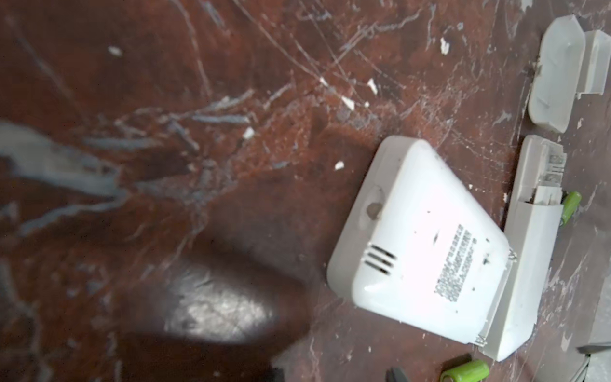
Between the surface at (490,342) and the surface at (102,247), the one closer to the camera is the surface at (102,247).
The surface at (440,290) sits 113 mm from the camera.
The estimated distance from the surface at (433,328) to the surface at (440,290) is 16 mm.
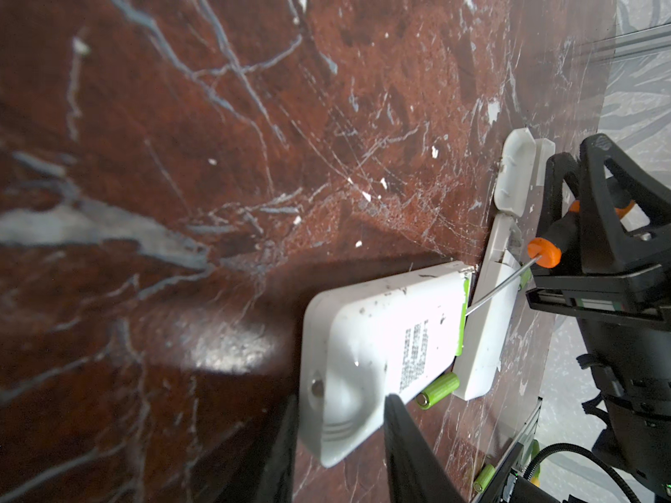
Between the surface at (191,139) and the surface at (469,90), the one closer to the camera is the surface at (191,139).
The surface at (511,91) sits 196 mm from the camera.
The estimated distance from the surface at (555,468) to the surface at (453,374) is 674 mm.
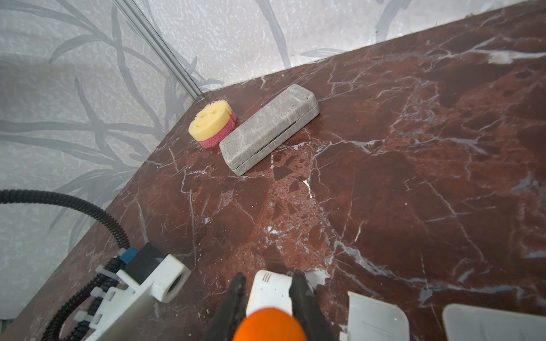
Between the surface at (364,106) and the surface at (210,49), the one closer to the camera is the surface at (364,106).
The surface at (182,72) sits 660 mm from the camera.
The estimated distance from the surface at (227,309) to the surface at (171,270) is 132 mm.
